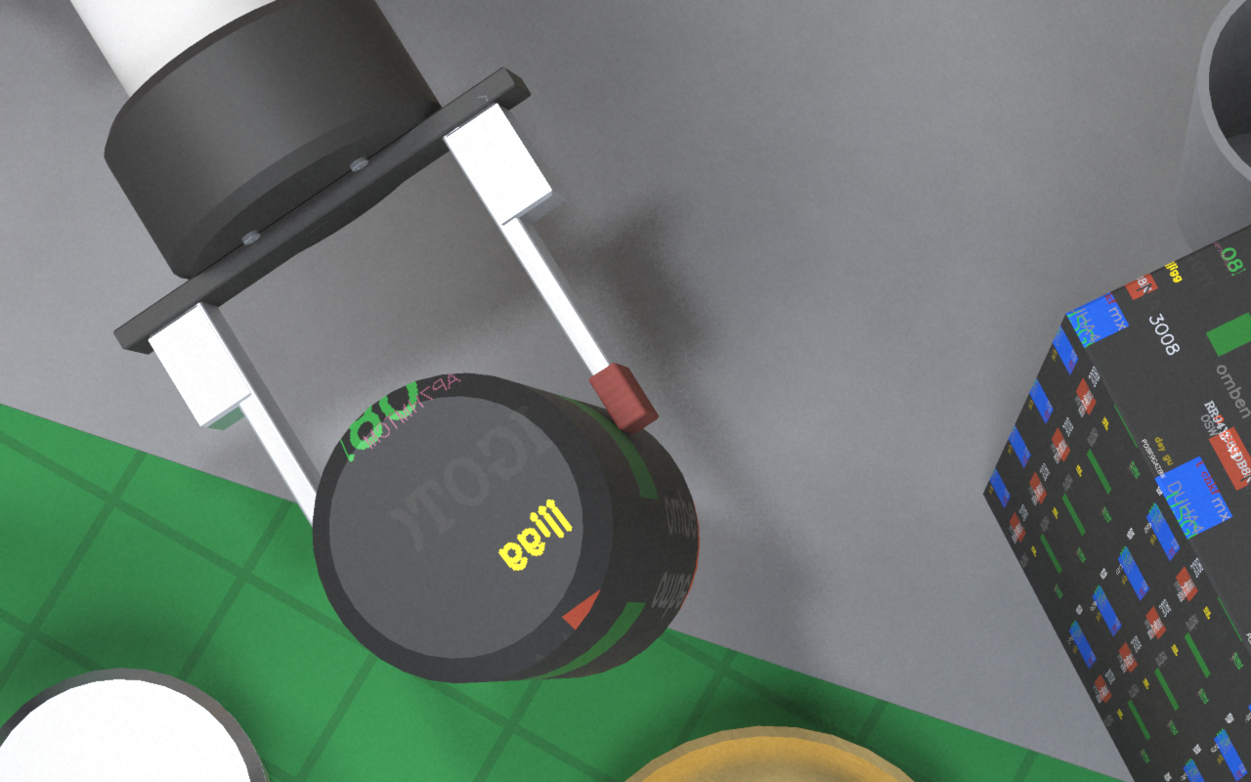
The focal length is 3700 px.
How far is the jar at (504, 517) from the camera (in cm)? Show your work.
True size: about 7.2 cm
Edge pixels: (498, 377), (512, 681)
Apparent size = sqrt((512 - 498)^2 + (681 - 377)^2) = 304 px
Depth = focal length * true size / apparent size = 3700 * 7.2 / 304 = 87.6 cm
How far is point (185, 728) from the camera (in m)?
1.044
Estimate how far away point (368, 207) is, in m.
0.994
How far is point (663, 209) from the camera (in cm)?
111.6
